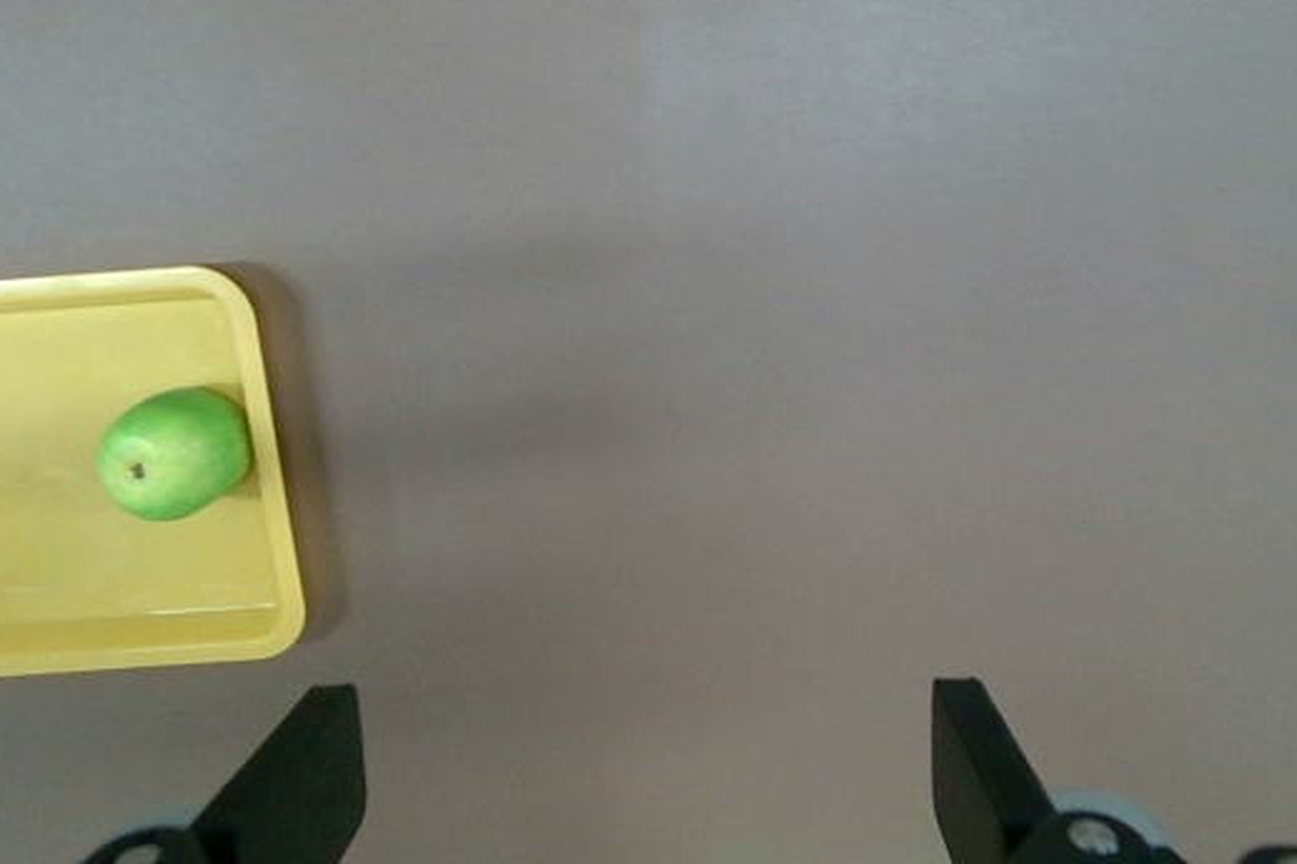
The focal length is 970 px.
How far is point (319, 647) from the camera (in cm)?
67.2
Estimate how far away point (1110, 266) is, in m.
0.615
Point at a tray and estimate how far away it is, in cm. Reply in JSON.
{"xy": [103, 629], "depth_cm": 65.6}
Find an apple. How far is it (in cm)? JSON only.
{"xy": [171, 454], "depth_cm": 56.9}
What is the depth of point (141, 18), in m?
0.583
